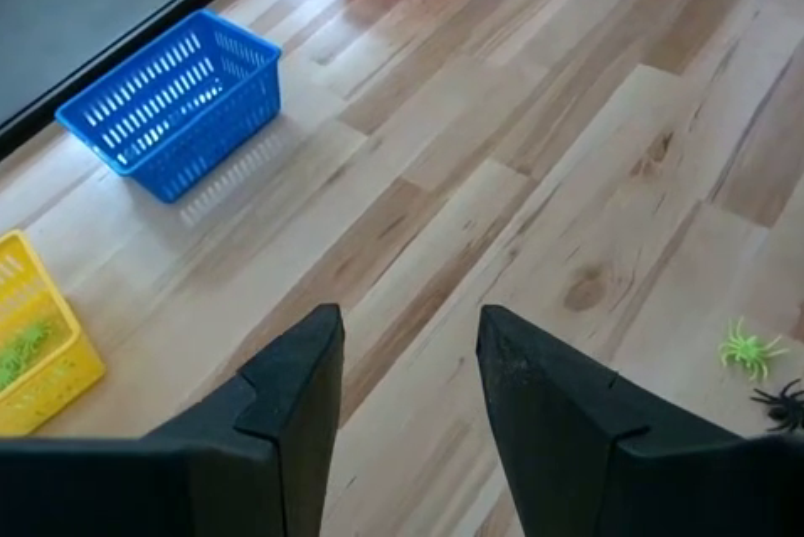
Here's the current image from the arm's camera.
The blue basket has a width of 0.166 metres.
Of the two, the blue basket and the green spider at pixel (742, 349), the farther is the blue basket.
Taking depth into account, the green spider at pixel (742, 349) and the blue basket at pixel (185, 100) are 0.456 metres apart.
